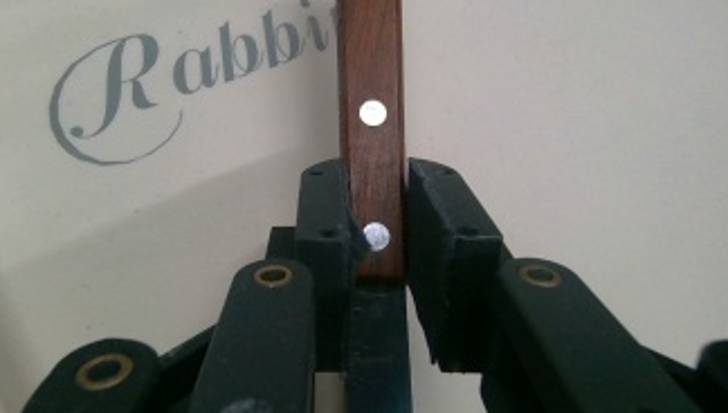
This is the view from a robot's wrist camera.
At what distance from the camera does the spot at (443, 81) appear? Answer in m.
0.152m.
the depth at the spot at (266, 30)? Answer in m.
0.133m.
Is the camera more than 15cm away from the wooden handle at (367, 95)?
No.
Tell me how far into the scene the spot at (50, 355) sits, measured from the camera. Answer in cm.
9.2cm.
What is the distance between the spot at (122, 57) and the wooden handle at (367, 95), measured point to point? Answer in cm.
6.4cm.
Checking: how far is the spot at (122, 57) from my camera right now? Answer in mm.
115mm.
